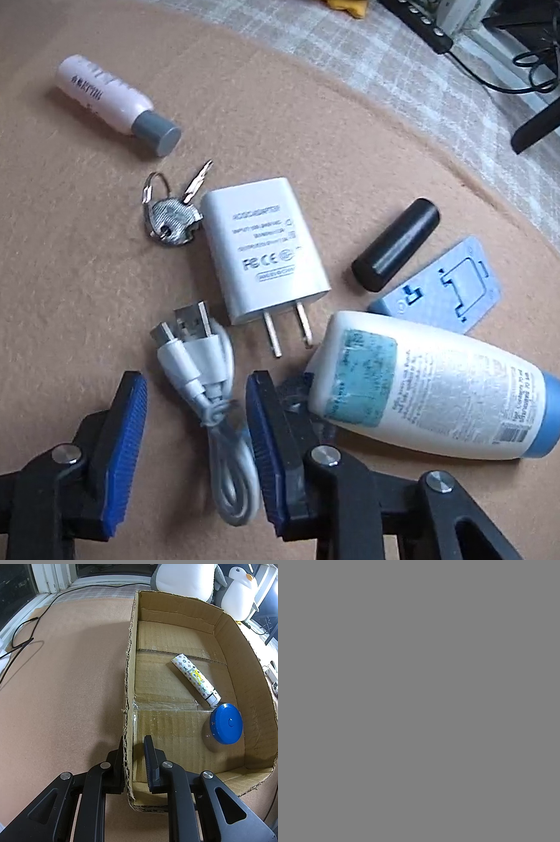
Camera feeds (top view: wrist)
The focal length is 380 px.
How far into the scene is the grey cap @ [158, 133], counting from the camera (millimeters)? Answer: 146 mm.
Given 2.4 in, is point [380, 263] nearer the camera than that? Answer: No.
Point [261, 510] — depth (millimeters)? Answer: 129 mm.
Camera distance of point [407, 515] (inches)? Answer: 2.7 in.
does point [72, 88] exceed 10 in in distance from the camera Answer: No.
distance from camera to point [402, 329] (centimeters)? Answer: 13.1 cm.
